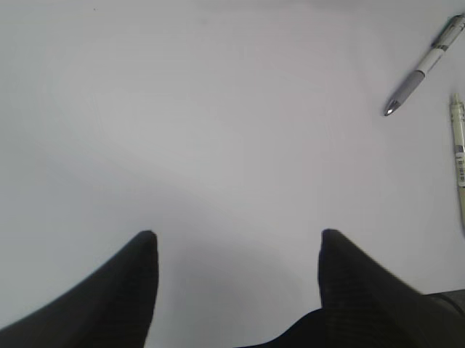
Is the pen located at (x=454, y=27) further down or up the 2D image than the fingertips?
In the 2D image, the pen located at (x=454, y=27) appears further up.
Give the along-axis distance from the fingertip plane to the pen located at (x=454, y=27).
Estimated 10.7 inches.
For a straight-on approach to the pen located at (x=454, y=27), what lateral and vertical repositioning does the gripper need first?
Move 8.2 inches to the right and 2.8 inches up.
